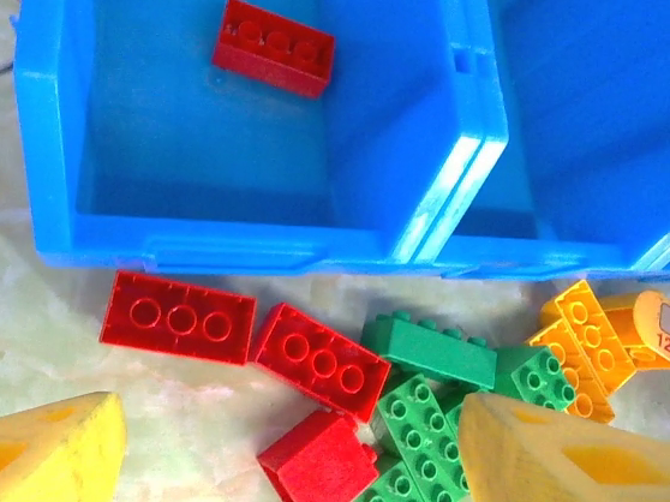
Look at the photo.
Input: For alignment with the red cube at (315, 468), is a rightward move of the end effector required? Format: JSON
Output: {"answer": true}
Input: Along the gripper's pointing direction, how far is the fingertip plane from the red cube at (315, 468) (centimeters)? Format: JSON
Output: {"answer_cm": 6.0}
